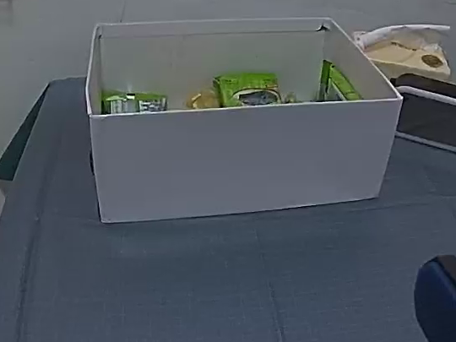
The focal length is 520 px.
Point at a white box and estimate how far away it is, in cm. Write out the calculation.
Location: (179, 164)
Opposite edges: (89, 124), (400, 107)
Apparent size = √((400 − 89)² + (124 − 107)²) = 311 px
Actual size ≈ 28.1 cm
Distance from the camera = focal length × actual size ÷ apparent size = 520 × 28.1 ÷ 311 = 47.0 cm
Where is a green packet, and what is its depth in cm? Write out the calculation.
Location: (249, 87)
Opposite edges: (215, 90), (278, 87)
Apparent size = √((278 − 215)² + (90 − 87)²) = 63 px
Actual size ≈ 7.8 cm
Distance from the camera = focal length × actual size ÷ apparent size = 520 × 7.8 ÷ 63 = 64.4 cm
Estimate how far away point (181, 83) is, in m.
0.65
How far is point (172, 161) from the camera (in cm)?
45.5
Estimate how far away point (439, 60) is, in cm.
64.1
